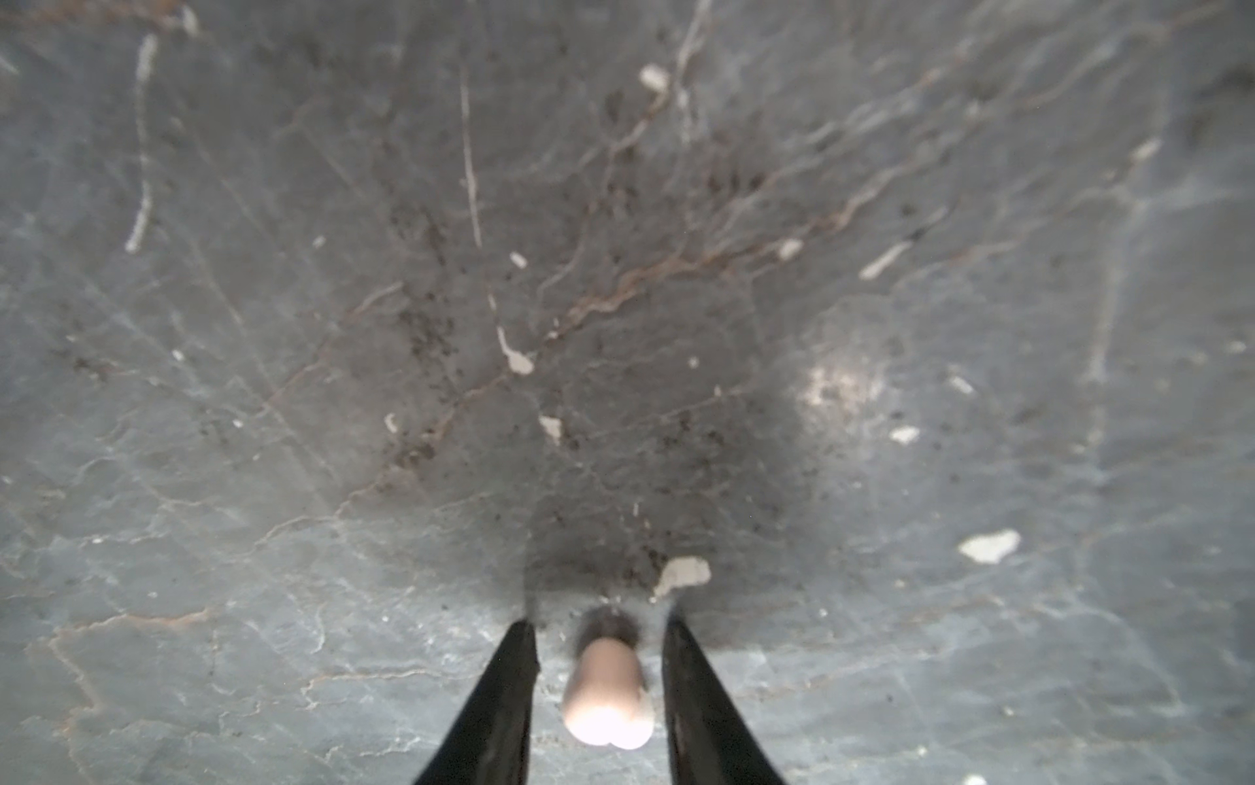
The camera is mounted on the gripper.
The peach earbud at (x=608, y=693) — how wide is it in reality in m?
0.018m
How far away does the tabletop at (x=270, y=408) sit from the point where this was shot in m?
0.083m
